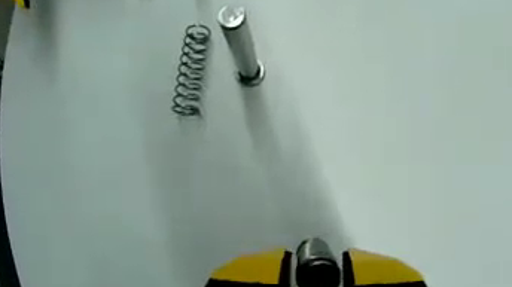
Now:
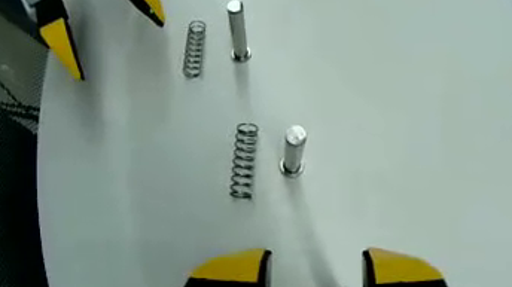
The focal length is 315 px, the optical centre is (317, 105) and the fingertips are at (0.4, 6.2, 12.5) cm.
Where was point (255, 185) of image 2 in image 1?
[205, 98]
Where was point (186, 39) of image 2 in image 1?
out of view
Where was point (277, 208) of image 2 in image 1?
[232, 126]
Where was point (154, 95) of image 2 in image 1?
[107, 14]
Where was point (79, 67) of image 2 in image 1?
out of view
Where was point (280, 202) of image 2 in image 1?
[236, 118]
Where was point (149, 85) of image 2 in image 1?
[104, 6]
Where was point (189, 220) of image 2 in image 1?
[132, 145]
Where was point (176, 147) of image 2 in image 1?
[124, 65]
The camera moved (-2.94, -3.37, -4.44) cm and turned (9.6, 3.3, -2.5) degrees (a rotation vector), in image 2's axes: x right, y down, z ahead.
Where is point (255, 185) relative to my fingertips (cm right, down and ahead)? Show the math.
Same point in image 1: (205, 98)
Lens distortion: small
With the camera's turn undone = (205, 98) rotated by (-9.6, -3.3, 2.5) degrees = (182, 146)
Parallax in x = 182 - 255 = -73 px
Pixels from centre = 182 - 317 = -135 px
Depth = (focal length * move right - pixels from centre * move ahead) / parallax = (315 * (-2.94) - (-135) * (-4.44)) / (-73) = (-926.1 - 599.4) / (-73) = -1525.5 / (-73) = 20.9 cm
Right of the camera ≈ -4.3 cm
Down from the camera ≈ 5.5 cm
Offset = (right, down, depth) - fingertips = (-4.3, 5.5, 20.9) - (0.4, 6.2, 12.5) = (-4.7, -0.7, 8.4) cm
Between the fingers? no
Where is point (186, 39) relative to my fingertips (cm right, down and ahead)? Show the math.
Same point in image 1: out of view, so can't triangulate
Depth ≈ 24.8 cm
Right of the camera ≈ -11.2 cm
Down from the camera ≈ -5.6 cm
Offset = (right, down, depth) - fingertips = (-11.2, -5.6, 24.8) - (0.4, 6.2, 12.5) = (-11.6, -11.8, 12.3) cm
Between the fingers? no
